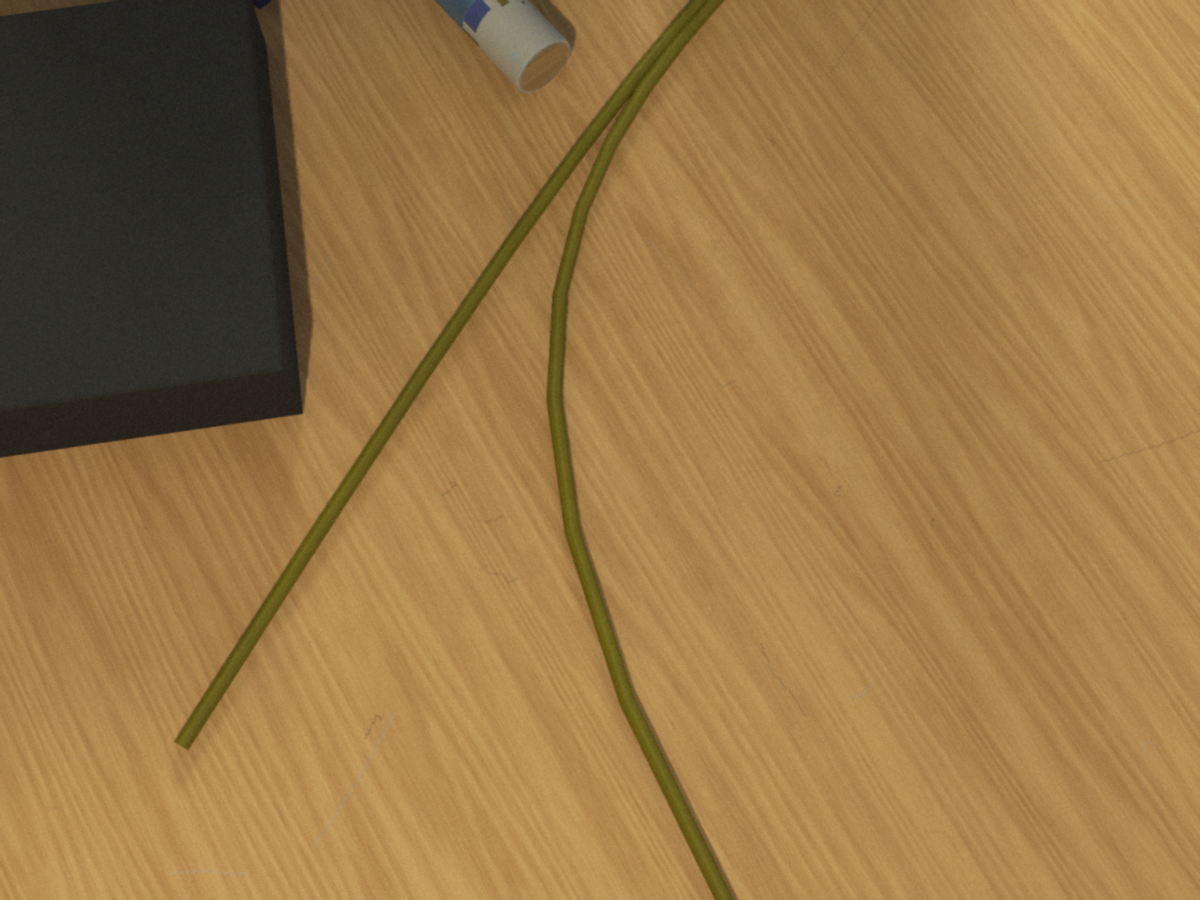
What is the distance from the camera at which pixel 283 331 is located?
0.484 m

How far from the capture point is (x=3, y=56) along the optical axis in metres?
0.507

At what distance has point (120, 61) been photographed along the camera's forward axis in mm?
506

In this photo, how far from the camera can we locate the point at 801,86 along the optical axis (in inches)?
21.24

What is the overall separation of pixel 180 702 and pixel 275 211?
144 millimetres

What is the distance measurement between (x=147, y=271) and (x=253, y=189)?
0.124ft

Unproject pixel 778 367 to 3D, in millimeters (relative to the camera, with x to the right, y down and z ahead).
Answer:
(52, -24, 506)

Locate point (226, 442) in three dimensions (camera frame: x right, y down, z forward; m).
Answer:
(-0.107, -0.002, 0.499)

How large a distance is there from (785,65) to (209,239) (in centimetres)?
18.7

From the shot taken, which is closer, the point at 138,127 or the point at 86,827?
the point at 86,827

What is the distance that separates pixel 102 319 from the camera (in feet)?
1.563

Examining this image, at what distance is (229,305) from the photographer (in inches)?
18.80

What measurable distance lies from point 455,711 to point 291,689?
0.045 meters

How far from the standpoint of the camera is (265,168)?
1.632 feet

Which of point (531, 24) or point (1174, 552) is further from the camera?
point (531, 24)

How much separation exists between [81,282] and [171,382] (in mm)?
41

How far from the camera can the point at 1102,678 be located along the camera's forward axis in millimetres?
472

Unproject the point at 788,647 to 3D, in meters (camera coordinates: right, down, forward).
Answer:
(0.052, 0.054, 0.476)

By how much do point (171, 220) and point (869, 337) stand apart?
0.666 ft

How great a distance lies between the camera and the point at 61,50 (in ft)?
1.665
